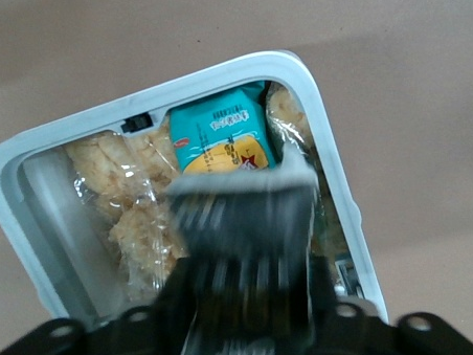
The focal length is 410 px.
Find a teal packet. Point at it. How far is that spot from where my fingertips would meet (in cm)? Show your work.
Where the fingertips would meet: at (252, 276), depth ≈ 16.4 cm
Teal packet: at (219, 139), depth ≈ 18.3 cm
Ahead = object depth - fingertip depth = 18.3 - 16.4 = 1.9 cm
Right of the fingertips ≈ -1.6 cm
Down from the fingertips ≈ -5.5 cm
Total distance = √(ahead² + right² + down²) = √(1.9² + (-1.6)² + (-5.5)²) = 6.0 cm
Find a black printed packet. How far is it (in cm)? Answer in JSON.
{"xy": [246, 223], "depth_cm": 14.9}
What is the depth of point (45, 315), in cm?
33.6
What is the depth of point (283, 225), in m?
0.148
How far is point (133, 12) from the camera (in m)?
0.272
